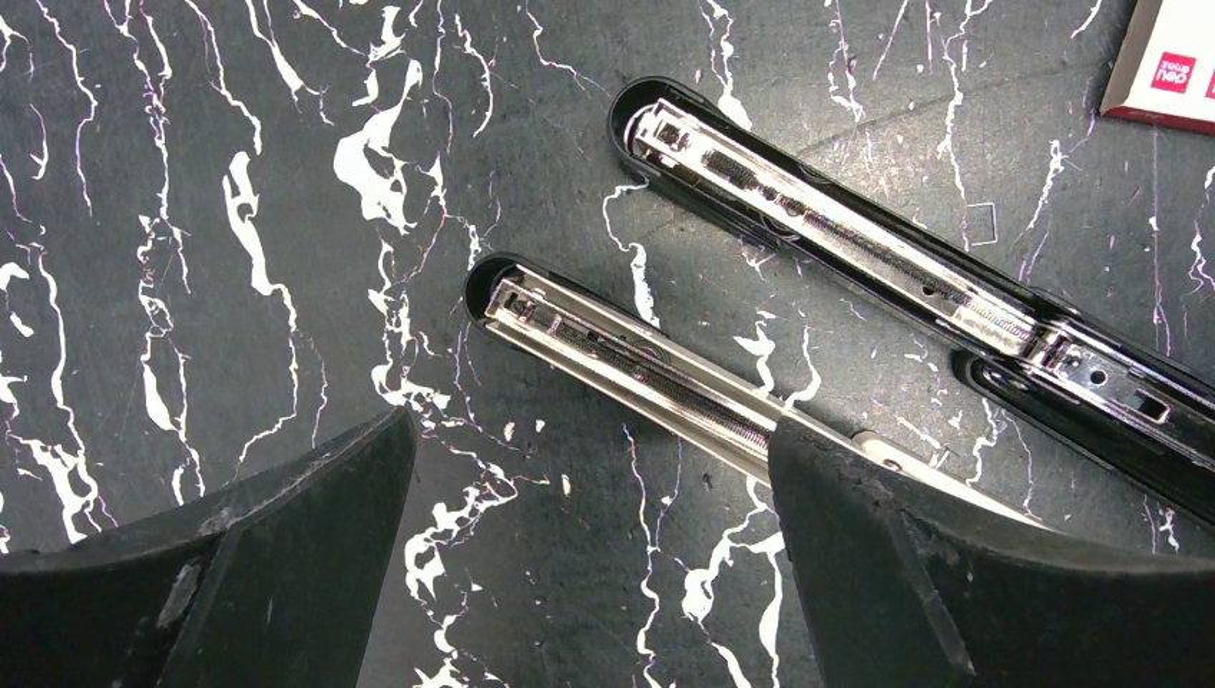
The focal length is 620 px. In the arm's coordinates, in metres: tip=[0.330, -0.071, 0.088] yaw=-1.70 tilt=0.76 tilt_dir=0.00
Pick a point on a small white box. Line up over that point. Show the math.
Small white box: at (1162, 79)
Spot straight below the gripper: (608, 384)
Offset right in the image: about 0.158 m
Offset up in the image: about 0.090 m
Image right, in the arm's axes = (cos(yaw), sin(yaw)) = (cos(-1.70), sin(-1.70)) = (-0.129, -0.992)
Image up, in the arm's axes = (-sin(yaw), cos(yaw)) = (0.992, -0.129)
Move = offset right * image right + offset up * image up = 0.158 * (-0.129, -0.992) + 0.090 * (0.992, -0.129) = (0.069, -0.168) m
Target = tip + move = (0.330, -0.071) + (0.069, -0.168) = (0.399, -0.239) m
Distance to move = sqrt(0.069^2 + (-0.168)^2) = 0.182 m
Already lined up (within 0.02 m)? 0.182 >= 0.02, so no
